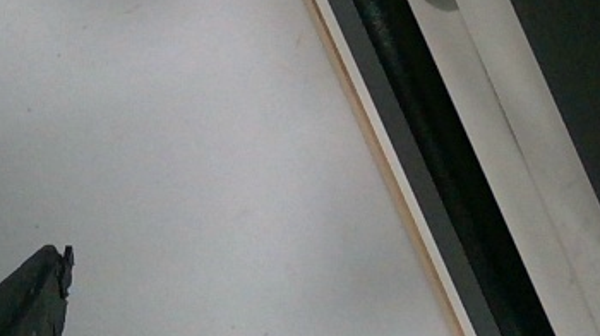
In the wrist camera frame, the gripper points at the handle at (x=424, y=107) by going up.
The z-distance from the camera to the handle at (x=424, y=107) is 90 mm.
The lateral move that lines the hand up with the handle at (x=424, y=107) is 14 mm right.
